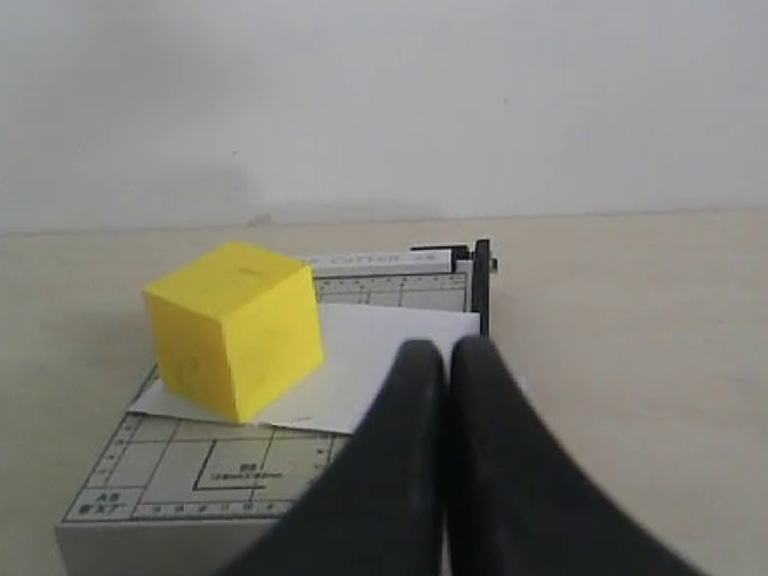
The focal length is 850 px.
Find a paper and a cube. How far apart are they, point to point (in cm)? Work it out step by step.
Paper: pixel (361, 335), depth ≈ 48.5 cm
Cube: pixel (234, 314), depth ≈ 40.5 cm
Difference in the image plane ≈ 5.7 cm
Depth difference = 48.5 - 40.5 = 8.0 cm
Straight-line distance = √(difference in the image plane² + depth difference²) = √(5.7² + 8.0²) = 9.8 cm
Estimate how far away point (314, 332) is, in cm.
45.4
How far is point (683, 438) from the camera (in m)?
0.447
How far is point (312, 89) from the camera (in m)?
0.668
